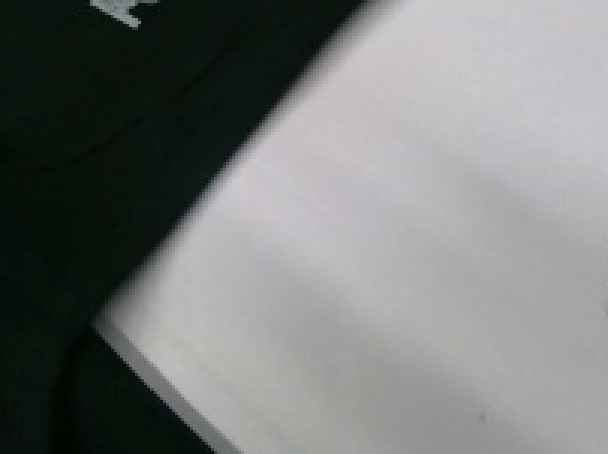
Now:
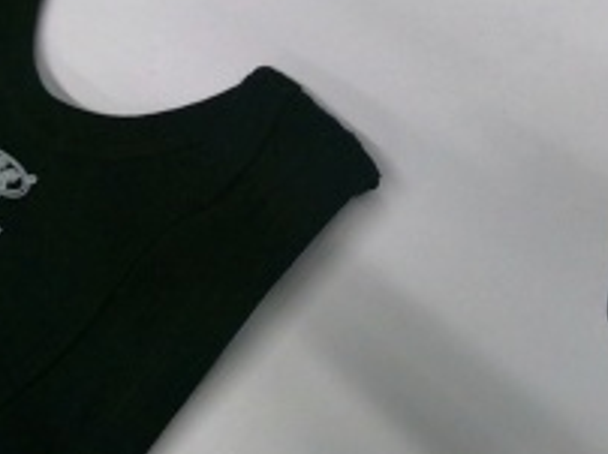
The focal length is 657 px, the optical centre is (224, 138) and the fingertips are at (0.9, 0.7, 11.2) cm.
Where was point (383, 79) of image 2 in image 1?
out of view
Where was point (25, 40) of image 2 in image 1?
out of view
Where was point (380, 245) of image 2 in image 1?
[397, 23]
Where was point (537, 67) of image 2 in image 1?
out of view
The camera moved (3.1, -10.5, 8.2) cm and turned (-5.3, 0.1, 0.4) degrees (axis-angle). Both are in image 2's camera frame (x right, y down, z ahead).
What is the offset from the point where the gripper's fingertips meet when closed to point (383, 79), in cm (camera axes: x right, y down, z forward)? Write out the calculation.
Match in image 1: out of view, so can't triangulate
Estimated depth ≈ 20.1 cm
Right of the camera = (x − centre x) × depth ÷ focal length = (383 − 224) × 20.1 ÷ 657 = 4.9 cm
Down from the camera = (y − centre y) × depth ÷ focal length = (79 − 138) × 20.1 ÷ 657 = -1.8 cm
Offset = (right, down, depth) − fingertips = (4.9, -1.8, 20.1) − (0.9, 0.7, 11.2) = (4.0, -2.5, 8.9) cm
Between the fingers? no
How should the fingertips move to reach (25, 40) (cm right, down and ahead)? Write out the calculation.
Match in image 1: out of view, so can't triangulate
Estimated depth ≈ 23.1 cm
Right of the camera = (x − centre x) × depth ÷ focal length = (25 − 224) × 23.1 ÷ 657 = -7.0 cm
Down from the camera = (y − centre y) × depth ÷ focal length = (40 − 138) × 23.1 ÷ 657 = -3.4 cm
Offset = (right, down, depth) − fingertips = (-7.0, -3.4, 23.1) − (0.9, 0.7, 11.2) = (-7.9, -4.1, 11.9) cm
Between the fingers? no
